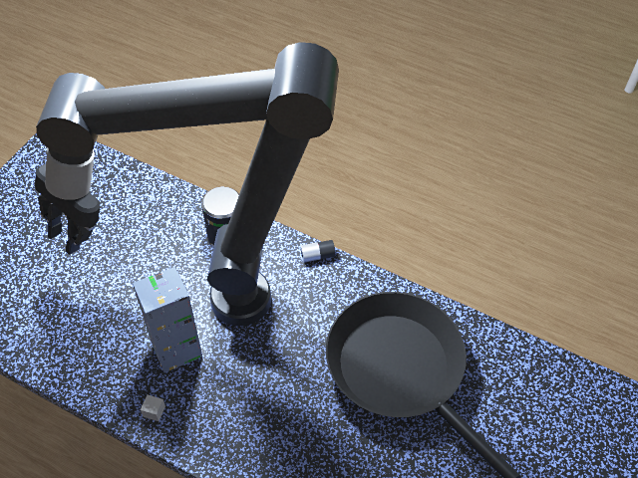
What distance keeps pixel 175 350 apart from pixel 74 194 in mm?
307

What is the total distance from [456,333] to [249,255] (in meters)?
0.389

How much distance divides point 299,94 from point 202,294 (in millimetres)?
614

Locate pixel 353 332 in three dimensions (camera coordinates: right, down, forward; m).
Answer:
(0.061, 0.167, 1.454)

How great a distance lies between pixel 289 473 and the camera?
130.7cm

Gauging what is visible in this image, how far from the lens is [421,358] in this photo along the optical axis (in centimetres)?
142.6

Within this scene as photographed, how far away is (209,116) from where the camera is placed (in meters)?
1.080

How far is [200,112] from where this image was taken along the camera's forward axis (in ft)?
3.544

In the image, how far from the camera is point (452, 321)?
1423 mm

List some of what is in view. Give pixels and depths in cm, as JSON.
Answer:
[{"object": "battery", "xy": [318, 251], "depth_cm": 152.3}, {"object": "pan", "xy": [403, 362], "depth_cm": 142.0}]

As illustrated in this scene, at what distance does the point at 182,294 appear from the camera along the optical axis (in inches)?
49.59

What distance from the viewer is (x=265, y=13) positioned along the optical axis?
2.911 m

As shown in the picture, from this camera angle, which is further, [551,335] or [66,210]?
[551,335]

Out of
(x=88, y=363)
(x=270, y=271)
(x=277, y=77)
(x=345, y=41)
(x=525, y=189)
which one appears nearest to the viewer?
(x=277, y=77)

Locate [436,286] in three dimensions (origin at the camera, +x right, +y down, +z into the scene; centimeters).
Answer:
(32.5, 13.1, 225.3)

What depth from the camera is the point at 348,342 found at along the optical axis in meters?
1.442

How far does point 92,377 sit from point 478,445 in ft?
2.161

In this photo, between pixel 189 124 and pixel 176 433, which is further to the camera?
pixel 176 433
